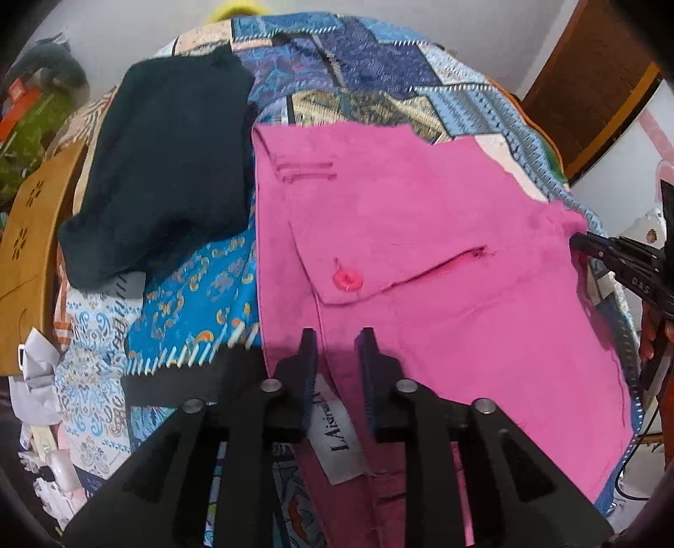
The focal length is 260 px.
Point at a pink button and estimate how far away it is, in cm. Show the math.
Pixel: (347, 280)
Edge pixels: (333, 277), (361, 284)
Apparent span = sqrt((361 - 333)^2 + (284 - 277)^2) = 29 px
Physical span ≈ 1.6 cm
Depth = focal length * physical span / apparent span = 260 * 1.6 / 29 = 14.3 cm
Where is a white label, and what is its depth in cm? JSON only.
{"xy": [333, 438], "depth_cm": 8.4}
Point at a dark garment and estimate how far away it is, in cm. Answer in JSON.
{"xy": [167, 187], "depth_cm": 16.7}
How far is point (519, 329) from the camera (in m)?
0.141
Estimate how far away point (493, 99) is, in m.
0.334
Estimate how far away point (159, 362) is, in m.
0.143
